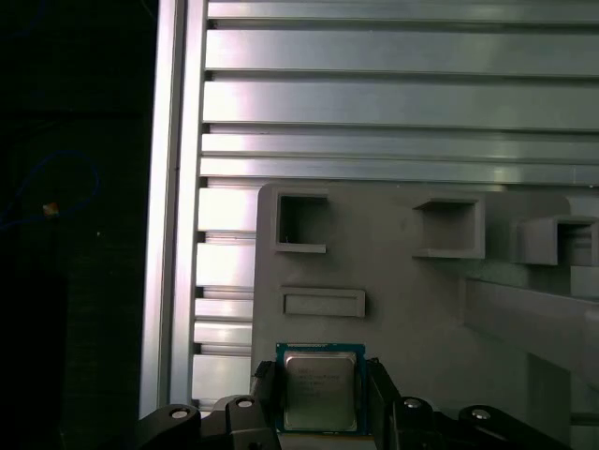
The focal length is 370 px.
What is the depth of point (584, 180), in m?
0.262
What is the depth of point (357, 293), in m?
0.244
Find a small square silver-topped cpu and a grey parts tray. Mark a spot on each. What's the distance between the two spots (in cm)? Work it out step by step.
Small square silver-topped cpu: pixel (321, 377), depth ~ 14.7 cm
Grey parts tray: pixel (387, 267), depth ~ 25.6 cm
Difference across the image ~ 6.2 cm
Depth difference = 25.6 - 14.7 = 10.9 cm
Straight-line distance = sqrt(difference across the image**2 + depth difference**2) = sqrt(6.2**2 + 10.9**2) = 12.5 cm
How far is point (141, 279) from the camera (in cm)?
112.9
